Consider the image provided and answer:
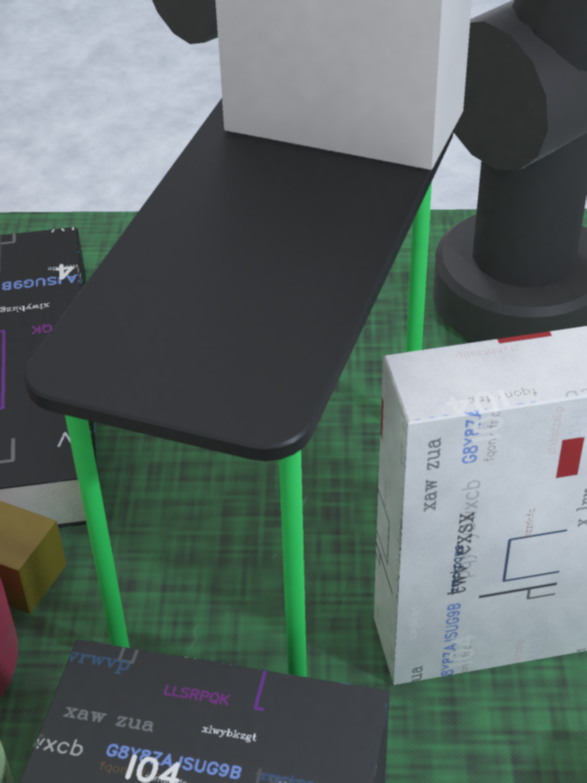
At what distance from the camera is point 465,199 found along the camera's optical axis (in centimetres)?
225.5

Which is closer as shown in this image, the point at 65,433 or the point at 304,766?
the point at 304,766

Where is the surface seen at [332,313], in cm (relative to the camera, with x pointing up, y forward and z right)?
(2.9, 48.5, 1.4)

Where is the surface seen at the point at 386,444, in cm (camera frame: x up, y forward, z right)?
(-2.1, 52.3, 3.8)

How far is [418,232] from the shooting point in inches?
24.07

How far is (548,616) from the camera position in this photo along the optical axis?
22.73 inches

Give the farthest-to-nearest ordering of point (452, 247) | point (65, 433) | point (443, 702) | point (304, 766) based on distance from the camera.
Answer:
point (452, 247) → point (65, 433) → point (443, 702) → point (304, 766)

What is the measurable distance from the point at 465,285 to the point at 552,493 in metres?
0.248

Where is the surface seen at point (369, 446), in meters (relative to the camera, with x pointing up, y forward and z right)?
(-0.030, 0.702, 0.041)

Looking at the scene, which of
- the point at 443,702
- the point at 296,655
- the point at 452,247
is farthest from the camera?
the point at 452,247

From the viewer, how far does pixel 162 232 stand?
52.4cm

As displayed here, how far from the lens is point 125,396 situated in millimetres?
454

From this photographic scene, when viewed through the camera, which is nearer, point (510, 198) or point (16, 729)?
point (16, 729)

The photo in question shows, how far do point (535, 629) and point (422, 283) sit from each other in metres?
0.174

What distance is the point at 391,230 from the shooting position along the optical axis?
52.1 centimetres

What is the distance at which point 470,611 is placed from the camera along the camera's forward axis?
563 mm

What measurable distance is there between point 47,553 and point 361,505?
16.2 cm

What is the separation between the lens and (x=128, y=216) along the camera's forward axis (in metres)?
0.862

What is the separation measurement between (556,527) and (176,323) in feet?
0.591

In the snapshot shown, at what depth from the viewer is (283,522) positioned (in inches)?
19.26

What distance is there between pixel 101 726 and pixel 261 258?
190mm

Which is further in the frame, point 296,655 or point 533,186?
point 533,186

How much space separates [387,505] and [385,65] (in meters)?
0.180
